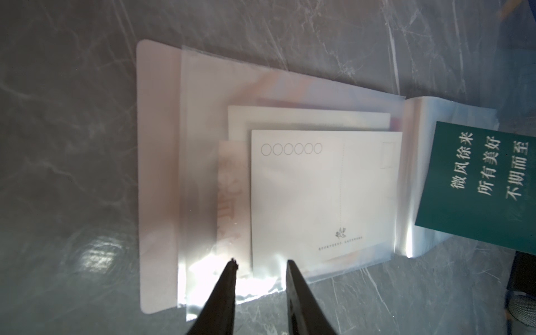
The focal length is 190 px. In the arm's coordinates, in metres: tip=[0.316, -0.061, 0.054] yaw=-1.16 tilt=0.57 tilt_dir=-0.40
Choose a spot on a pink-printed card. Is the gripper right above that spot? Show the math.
Pink-printed card: pixel (232, 197)
Spot straight below the gripper: (242, 242)
Offset right in the picture: about -0.006 m
Offset up in the picture: about 0.029 m
Picture right, in the arm's axes = (cos(yaw), sin(yaw)) = (cos(-1.16), sin(-1.16)) = (0.399, -0.917)
Picture up, in the arm's axes = (-sin(yaw), cos(yaw)) = (0.917, 0.399)
Move = offset right * picture right + offset up * picture up = -0.006 * (0.399, -0.917) + 0.029 * (0.917, 0.399) = (0.024, 0.017) m
Goal = tip + move = (0.316, -0.061) + (0.024, 0.017) = (0.340, -0.044) m
Distance to move = sqrt(0.024^2 + 0.017^2) = 0.029 m
Lined up (within 0.02 m)? 0.029 >= 0.02, so no
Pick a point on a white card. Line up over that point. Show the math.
White card: pixel (322, 197)
Spot straight below the gripper: (242, 242)
Offset right in the picture: about 0.059 m
Offset up in the picture: about 0.023 m
Picture right, in the arm's axes = (cos(yaw), sin(yaw)) = (cos(-1.16), sin(-1.16)) = (0.399, -0.917)
Picture up, in the arm's axes = (-sin(yaw), cos(yaw)) = (0.917, 0.399)
Move = offset right * picture right + offset up * picture up = 0.059 * (0.399, -0.917) + 0.023 * (0.917, 0.399) = (0.045, -0.045) m
Goal = tip + move = (0.316, -0.061) + (0.045, -0.045) = (0.361, -0.106) m
Distance to move = sqrt(0.045^2 + (-0.045)^2) = 0.064 m
Lined up before the move (within 0.02 m)? 0.064 >= 0.02, so no
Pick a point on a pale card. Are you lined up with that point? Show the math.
Pale card: pixel (307, 119)
Spot straight below the gripper: (242, 242)
Offset right in the picture: about 0.049 m
Offset up in the picture: about 0.077 m
Picture right, in the arm's axes = (cos(yaw), sin(yaw)) = (cos(-1.16), sin(-1.16)) = (0.399, -0.917)
Picture up, in the arm's axes = (-sin(yaw), cos(yaw)) = (0.917, 0.399)
Move = offset right * picture right + offset up * picture up = 0.049 * (0.399, -0.917) + 0.077 * (0.917, 0.399) = (0.090, -0.014) m
Goal = tip + move = (0.316, -0.061) + (0.090, -0.014) = (0.406, -0.075) m
Distance to move = sqrt(0.090^2 + (-0.014)^2) = 0.091 m
Lined up (within 0.02 m)? 0.091 >= 0.02, so no
